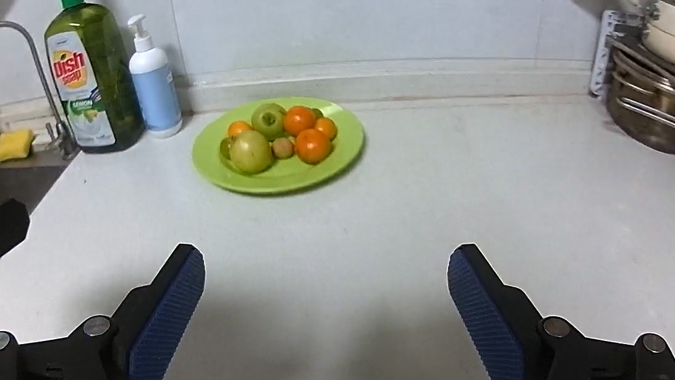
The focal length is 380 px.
If the picture were reflected across its vertical centre line, is the tap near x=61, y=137 then to the right or left of the green apple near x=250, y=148?
right
Suppose each object is pasted where the other one was. Is the tap now to the right or left of the green apple?
right
